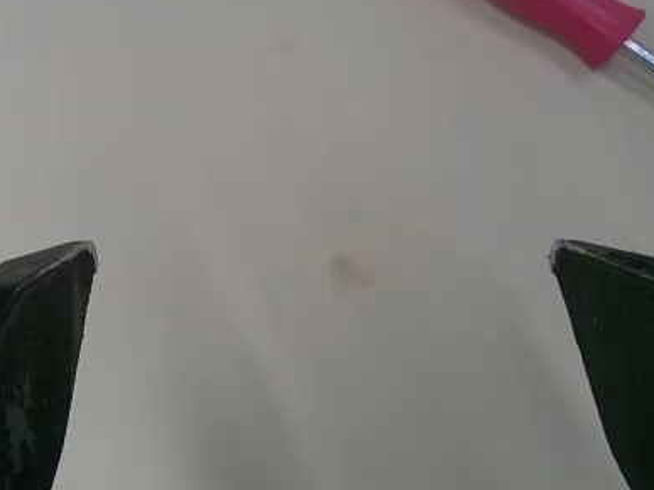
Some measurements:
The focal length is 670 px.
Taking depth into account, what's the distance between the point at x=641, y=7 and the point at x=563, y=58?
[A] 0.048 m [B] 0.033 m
B
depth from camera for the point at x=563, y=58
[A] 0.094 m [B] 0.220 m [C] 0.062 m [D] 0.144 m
B
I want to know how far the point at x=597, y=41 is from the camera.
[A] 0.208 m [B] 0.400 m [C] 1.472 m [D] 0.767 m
A
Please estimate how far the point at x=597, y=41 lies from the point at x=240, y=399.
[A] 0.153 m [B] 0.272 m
A
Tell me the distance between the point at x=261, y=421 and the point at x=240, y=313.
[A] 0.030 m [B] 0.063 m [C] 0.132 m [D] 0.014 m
A
